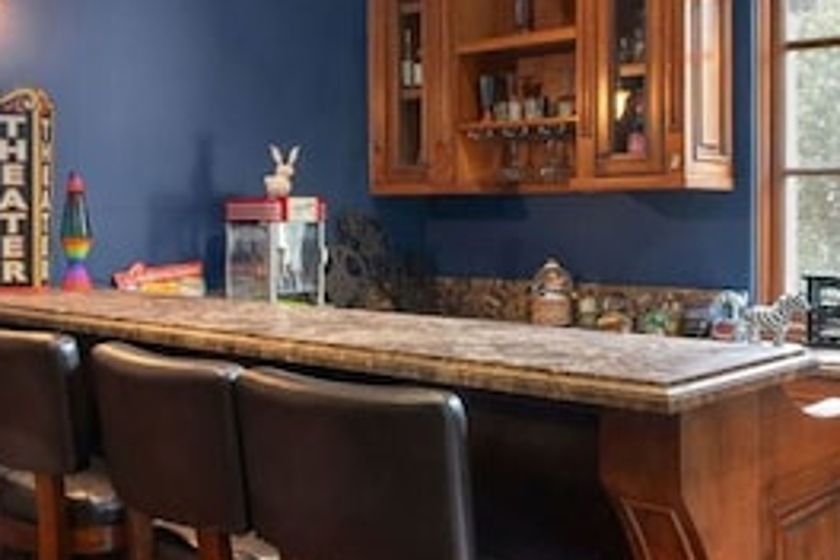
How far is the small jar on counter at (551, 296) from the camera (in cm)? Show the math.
Edges: (551, 258), (551, 326)
Real span ≈ 26.2 cm
Span in pixels = 326 - 258 = 68 px
Focal length ≈ 1070 px
Distance from the camera = focal length · real span / span in pixels = 1070 · 26.2 / 68 = 412.3 cm
